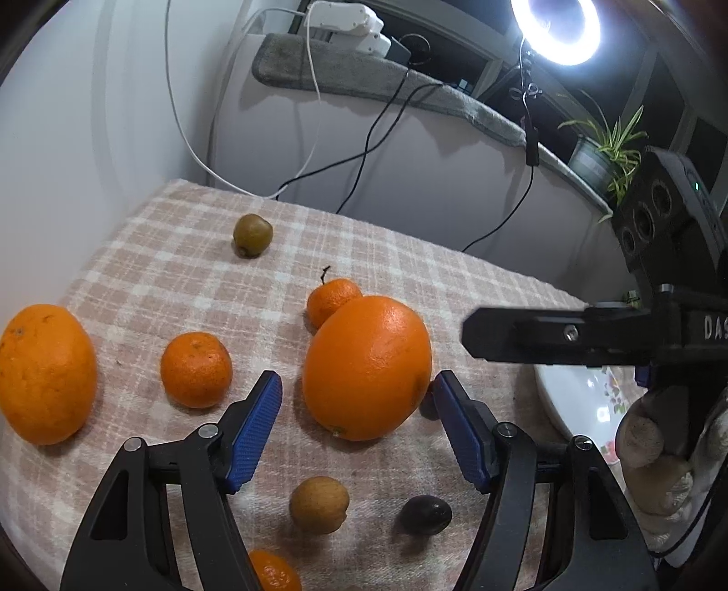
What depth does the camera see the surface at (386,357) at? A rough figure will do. 11 cm
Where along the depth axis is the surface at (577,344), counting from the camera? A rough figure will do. 7 cm
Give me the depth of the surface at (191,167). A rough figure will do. 32 cm
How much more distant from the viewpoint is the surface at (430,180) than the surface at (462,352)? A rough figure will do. 20 cm
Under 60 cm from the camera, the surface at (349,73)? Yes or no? yes
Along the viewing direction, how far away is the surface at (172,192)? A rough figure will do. 23 cm
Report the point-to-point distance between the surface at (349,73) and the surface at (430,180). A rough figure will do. 22 cm
